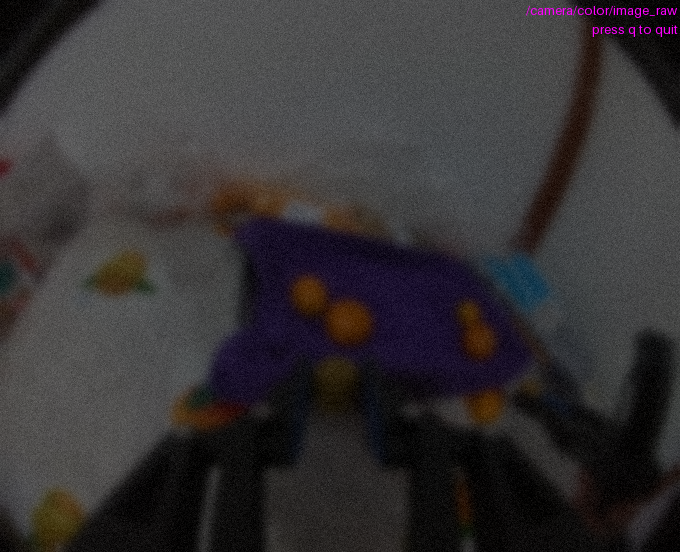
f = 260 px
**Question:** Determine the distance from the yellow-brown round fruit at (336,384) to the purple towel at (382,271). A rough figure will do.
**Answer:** Approximately 25 cm

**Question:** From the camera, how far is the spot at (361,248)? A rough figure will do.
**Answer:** Approximately 34 cm

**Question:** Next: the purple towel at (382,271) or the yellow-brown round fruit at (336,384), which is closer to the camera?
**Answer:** The yellow-brown round fruit

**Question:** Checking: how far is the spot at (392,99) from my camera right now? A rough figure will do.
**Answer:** Approximately 36 cm

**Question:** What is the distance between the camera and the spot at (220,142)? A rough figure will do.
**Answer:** Approximately 35 cm

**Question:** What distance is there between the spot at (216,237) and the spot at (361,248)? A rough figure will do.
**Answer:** Approximately 18 cm

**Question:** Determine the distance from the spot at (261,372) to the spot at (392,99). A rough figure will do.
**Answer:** Approximately 47 cm

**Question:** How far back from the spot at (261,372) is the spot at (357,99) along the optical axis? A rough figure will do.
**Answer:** Approximately 21 cm

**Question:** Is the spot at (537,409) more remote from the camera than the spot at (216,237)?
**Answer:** No

